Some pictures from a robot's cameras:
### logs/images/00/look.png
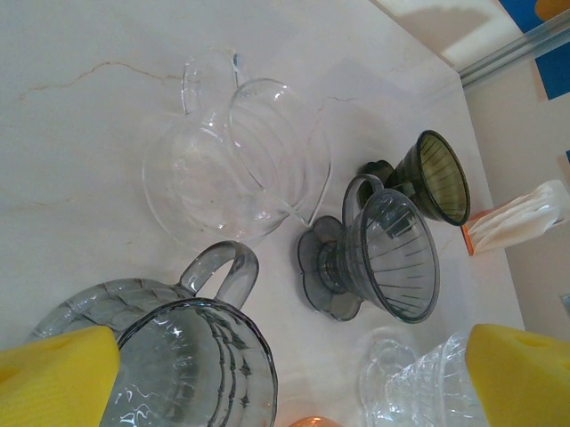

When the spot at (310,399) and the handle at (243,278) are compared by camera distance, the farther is the spot at (310,399).
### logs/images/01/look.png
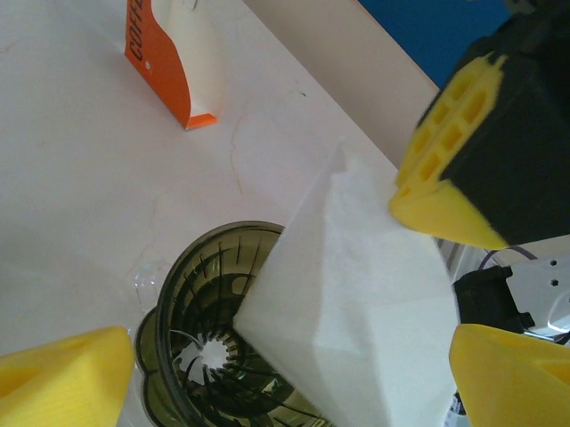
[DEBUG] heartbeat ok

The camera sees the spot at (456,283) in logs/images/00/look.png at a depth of 49.7 centimeters.
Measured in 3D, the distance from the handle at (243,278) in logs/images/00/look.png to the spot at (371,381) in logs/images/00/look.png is 22.8 centimeters.
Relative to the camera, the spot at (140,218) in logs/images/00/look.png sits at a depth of 22.9 centimeters.
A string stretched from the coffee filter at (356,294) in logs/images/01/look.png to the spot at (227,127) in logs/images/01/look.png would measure 37.3 centimeters.
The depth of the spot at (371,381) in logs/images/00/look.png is 32.9 centimeters.
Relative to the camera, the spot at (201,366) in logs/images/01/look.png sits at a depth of 21.0 centimeters.
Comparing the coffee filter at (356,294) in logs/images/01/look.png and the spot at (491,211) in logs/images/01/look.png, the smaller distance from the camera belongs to the spot at (491,211) in logs/images/01/look.png.
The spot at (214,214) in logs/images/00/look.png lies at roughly 26.1 centimeters from the camera.
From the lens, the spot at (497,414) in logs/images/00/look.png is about 8.2 centimeters away.
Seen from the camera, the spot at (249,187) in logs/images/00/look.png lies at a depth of 29.3 centimeters.
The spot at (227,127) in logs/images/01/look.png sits 45.9 centimeters from the camera.
